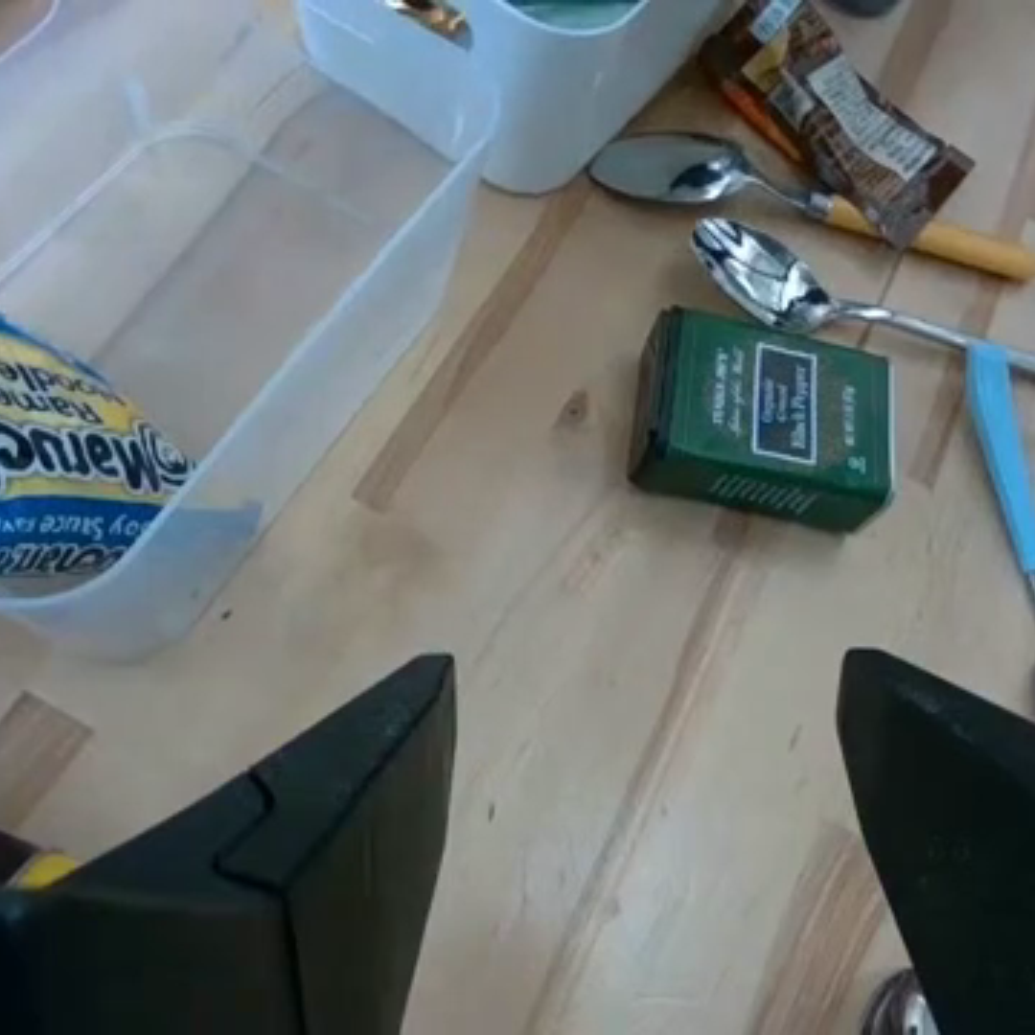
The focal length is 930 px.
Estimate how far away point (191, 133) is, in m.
0.339
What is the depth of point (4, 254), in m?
0.306
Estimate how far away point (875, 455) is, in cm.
30.2
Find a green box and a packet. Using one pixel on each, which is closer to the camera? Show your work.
Green box: at (766, 421), depth ≈ 30.0 cm
Packet: at (777, 61), depth ≈ 38.0 cm
Comparison: 30.0 < 38.0
Closer to the camera: green box
